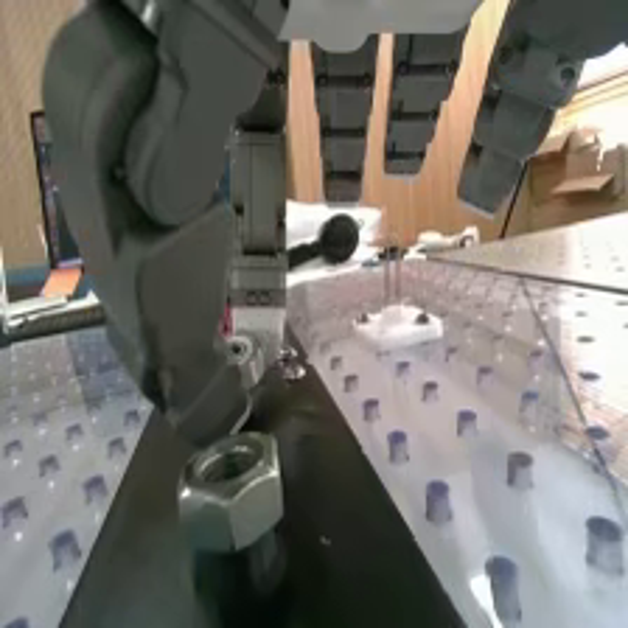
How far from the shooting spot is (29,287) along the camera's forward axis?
2127 millimetres

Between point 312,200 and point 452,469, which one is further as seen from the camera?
point 312,200

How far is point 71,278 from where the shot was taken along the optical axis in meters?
0.941

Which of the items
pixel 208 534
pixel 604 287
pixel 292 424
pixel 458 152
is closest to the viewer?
pixel 208 534

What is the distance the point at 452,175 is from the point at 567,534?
303.3 cm

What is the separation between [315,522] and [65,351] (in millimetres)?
306

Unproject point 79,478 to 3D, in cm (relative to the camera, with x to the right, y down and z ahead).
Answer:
(-8.4, 4.4, 13.4)

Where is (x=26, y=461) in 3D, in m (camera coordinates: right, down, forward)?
(-0.115, 0.044, 0.151)

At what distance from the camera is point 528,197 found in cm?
307.0

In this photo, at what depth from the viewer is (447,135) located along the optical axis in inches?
110.30

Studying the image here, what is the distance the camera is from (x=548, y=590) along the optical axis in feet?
0.231

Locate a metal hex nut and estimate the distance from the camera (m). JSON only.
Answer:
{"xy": [234, 492], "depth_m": 0.066}

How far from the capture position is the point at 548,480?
95mm

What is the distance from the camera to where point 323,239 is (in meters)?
1.010

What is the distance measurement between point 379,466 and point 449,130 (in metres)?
3.040

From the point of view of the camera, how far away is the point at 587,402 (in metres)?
0.123

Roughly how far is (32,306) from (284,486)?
1.427 m

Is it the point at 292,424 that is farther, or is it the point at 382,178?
the point at 382,178
